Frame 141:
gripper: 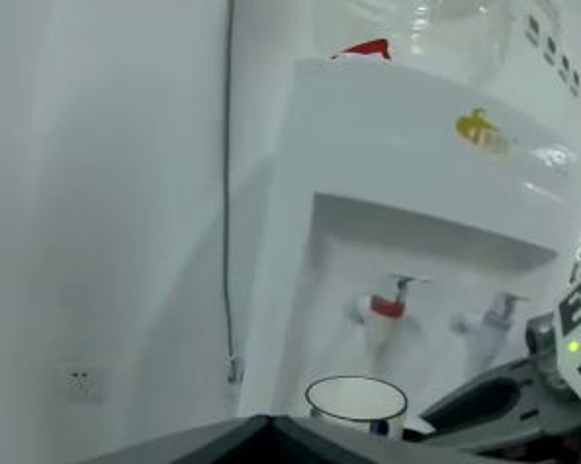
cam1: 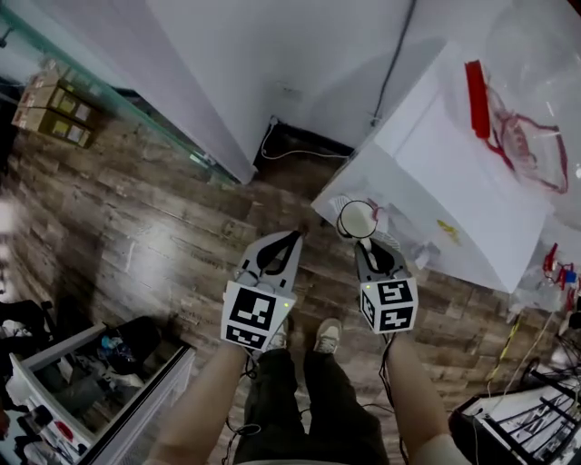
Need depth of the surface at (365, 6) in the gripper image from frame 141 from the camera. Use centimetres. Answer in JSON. {"answer_cm": 27.8}
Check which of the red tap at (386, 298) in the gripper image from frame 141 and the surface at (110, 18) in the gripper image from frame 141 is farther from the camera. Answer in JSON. {"answer": "surface at (110, 18) in the gripper image from frame 141"}
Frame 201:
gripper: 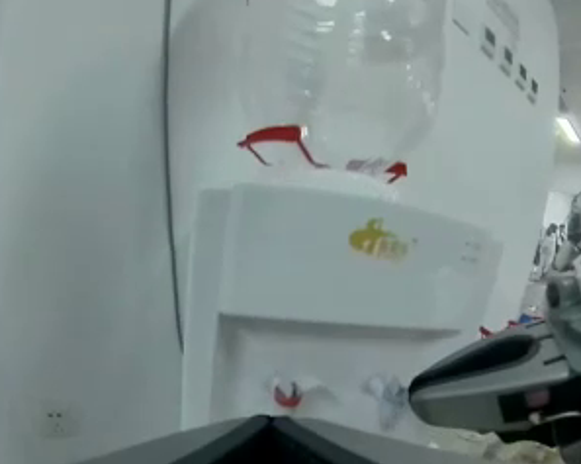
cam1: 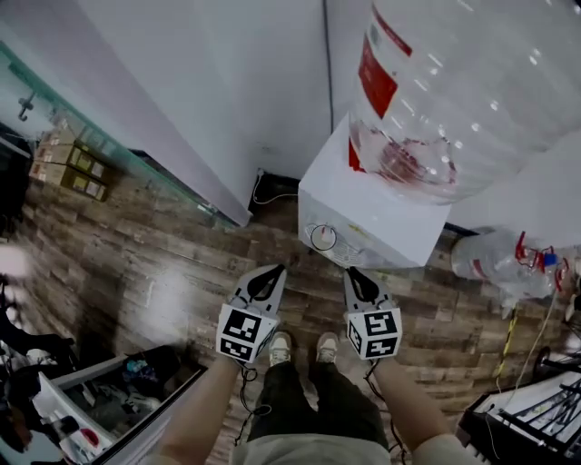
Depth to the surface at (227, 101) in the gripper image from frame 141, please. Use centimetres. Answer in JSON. {"answer_cm": 44.9}
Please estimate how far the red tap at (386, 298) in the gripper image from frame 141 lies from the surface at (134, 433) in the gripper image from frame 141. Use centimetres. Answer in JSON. {"answer_cm": 56.8}
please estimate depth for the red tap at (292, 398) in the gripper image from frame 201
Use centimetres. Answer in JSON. {"answer_cm": 22.7}
